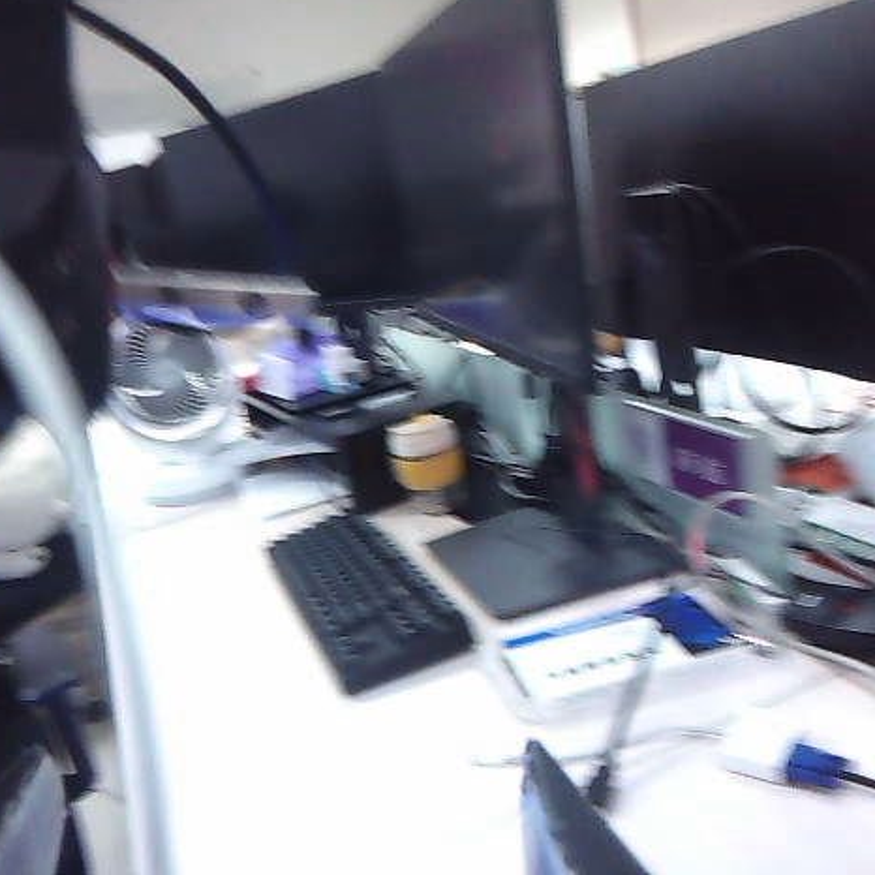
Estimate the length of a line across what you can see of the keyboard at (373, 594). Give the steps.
True size ≈ 12.8 cm
Opposite edges: (311, 630), (417, 569)
Apparent size = √((417 - 311)² + (630 - 569)²) = 122 px
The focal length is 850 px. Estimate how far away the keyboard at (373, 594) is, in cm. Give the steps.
Distance from the camera = focal length · true size / apparent size = 850 · 12.8 / 122 = 89.2 cm
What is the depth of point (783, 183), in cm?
78.0
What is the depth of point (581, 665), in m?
0.714
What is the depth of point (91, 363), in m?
0.199
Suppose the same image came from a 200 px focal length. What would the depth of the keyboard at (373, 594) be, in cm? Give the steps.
Distance from the camera = focal length · true size / apparent size = 200 · 12.8 / 122 = 21.0 cm
